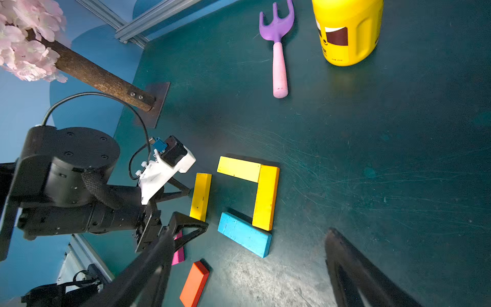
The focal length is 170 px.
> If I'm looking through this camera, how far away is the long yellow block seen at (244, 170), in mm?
301
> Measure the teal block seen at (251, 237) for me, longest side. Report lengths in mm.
91
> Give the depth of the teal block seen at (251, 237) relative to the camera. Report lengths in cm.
26.1
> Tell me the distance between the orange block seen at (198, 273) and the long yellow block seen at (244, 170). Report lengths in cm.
18.2
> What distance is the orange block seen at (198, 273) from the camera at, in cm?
29.3
